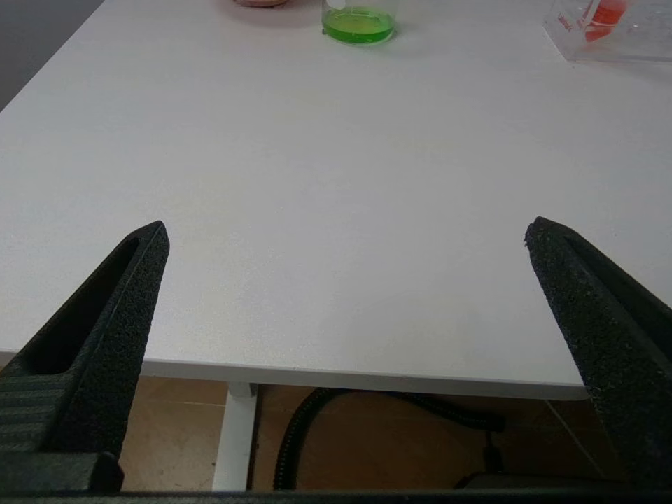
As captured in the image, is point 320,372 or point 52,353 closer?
point 52,353

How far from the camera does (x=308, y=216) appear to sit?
29.1cm

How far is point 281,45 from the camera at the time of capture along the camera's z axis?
44.0 centimetres

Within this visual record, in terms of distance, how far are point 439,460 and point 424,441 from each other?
45 mm

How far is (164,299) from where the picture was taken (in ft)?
0.799

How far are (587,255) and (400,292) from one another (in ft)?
0.514

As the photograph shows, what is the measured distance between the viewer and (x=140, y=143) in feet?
1.082

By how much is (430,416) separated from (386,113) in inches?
30.12

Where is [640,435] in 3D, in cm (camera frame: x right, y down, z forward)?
(5.3, 3.2, 8.0)

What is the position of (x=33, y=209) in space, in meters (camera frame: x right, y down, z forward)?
(-0.195, -0.027, 0.280)

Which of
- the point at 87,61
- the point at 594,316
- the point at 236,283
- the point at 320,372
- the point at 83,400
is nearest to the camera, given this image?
the point at 83,400

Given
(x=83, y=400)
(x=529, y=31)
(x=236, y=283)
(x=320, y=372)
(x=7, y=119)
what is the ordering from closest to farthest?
(x=83, y=400) → (x=320, y=372) → (x=236, y=283) → (x=7, y=119) → (x=529, y=31)

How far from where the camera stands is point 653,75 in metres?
0.439

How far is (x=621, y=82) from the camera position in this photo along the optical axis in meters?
0.428

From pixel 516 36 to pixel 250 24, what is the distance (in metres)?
0.279

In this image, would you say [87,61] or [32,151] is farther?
[87,61]

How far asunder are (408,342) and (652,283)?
0.156 metres

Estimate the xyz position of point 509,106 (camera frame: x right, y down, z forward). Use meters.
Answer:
(0.148, -0.124, 0.391)

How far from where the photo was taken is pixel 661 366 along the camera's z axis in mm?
76

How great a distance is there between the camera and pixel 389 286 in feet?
0.850

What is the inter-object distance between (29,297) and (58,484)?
225mm

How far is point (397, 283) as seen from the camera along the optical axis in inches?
10.28

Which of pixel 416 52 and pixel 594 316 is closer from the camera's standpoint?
pixel 594 316
